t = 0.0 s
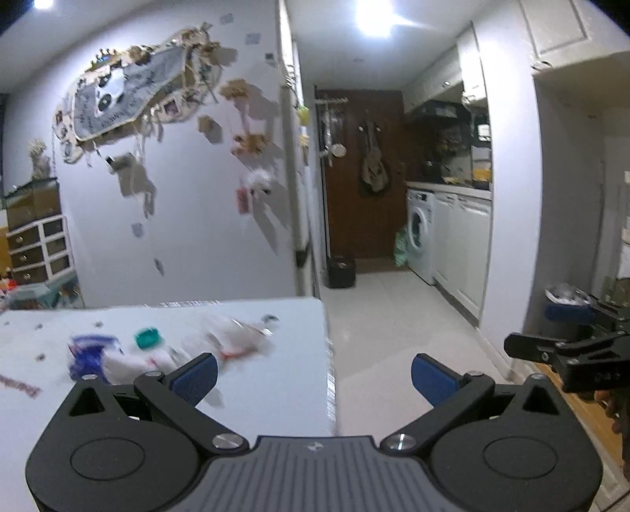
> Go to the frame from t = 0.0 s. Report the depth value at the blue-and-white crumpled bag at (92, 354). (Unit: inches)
It's 14.6 in away.
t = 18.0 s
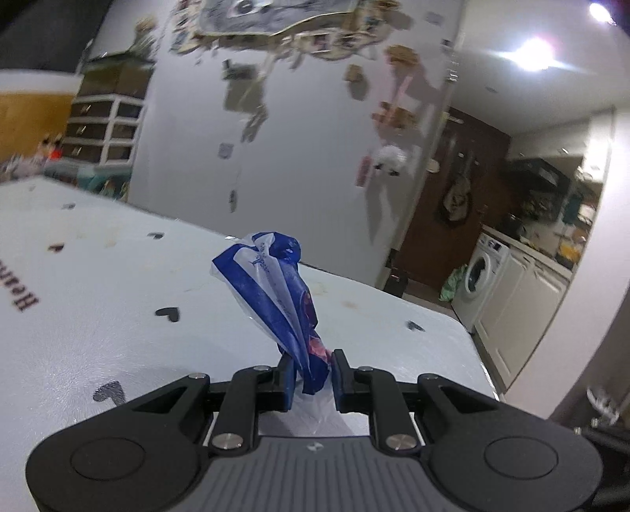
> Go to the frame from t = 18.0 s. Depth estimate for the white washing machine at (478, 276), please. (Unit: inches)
The white washing machine at (478, 276) sits about 92.6 in away.
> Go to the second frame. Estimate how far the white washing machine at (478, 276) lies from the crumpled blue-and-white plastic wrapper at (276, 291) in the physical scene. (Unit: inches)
Approximately 105.3 in.
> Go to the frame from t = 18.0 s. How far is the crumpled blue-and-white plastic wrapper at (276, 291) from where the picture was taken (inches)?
5.5 in, roughly.
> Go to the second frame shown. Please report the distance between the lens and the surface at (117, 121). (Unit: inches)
Maybe 32.5 in.
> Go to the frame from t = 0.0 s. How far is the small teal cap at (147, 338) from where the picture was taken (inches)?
Roughly 18.8 in.
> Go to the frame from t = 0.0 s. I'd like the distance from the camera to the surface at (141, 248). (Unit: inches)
43.7 in, roughly.
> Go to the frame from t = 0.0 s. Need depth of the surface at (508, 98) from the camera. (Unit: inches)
It's roughly 37.8 in from the lens.
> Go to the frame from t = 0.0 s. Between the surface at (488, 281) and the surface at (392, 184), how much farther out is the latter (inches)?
It's 58.9 in farther away.
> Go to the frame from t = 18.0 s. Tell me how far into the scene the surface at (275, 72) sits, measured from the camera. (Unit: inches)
Estimated at 32.2 in.
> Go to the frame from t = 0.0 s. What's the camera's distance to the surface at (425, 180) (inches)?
Maybe 102.9 in.
